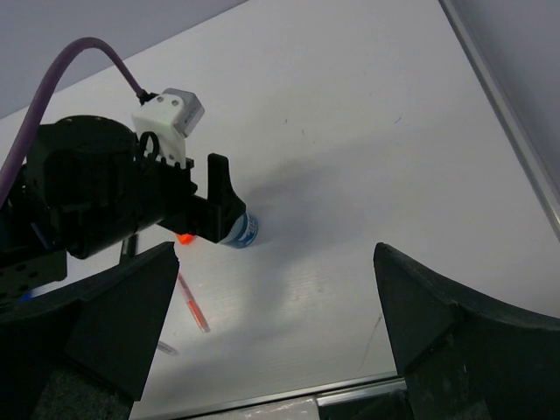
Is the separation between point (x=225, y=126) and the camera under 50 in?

yes

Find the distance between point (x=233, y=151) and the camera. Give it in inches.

23.1 in from the camera.

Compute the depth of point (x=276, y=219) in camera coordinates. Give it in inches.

Looks like 20.8 in.

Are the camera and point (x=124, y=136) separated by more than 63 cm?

no

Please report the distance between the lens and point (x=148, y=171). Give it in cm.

I'd say 31.4 cm.

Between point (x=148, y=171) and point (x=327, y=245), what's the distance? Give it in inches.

I get 10.8 in.

